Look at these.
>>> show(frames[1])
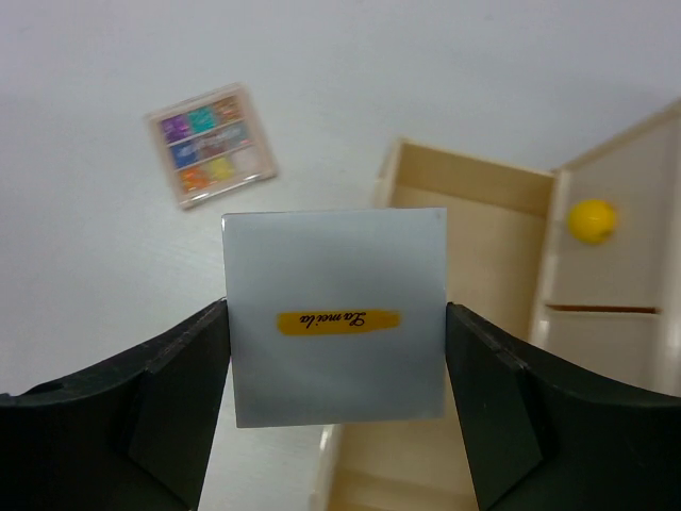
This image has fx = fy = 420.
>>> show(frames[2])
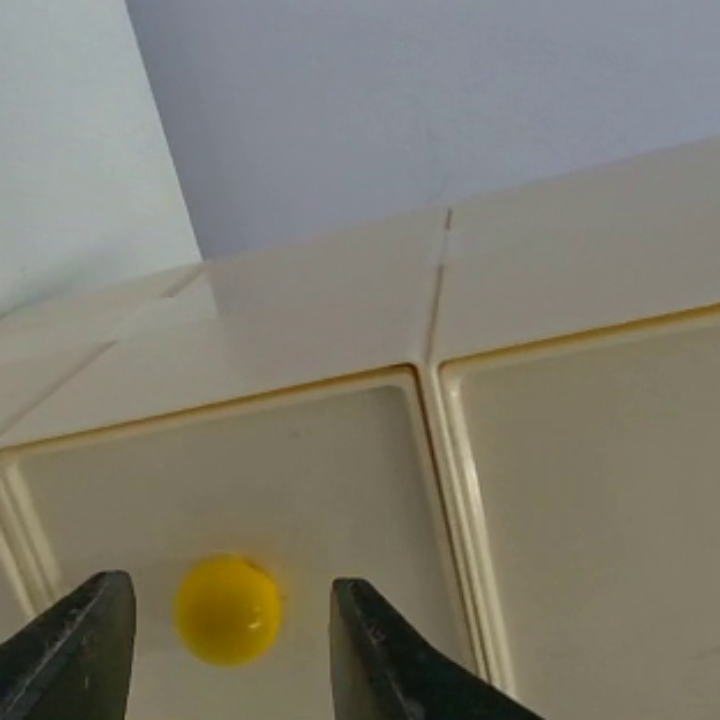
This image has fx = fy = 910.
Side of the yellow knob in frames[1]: right.
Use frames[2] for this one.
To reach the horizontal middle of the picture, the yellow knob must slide right.
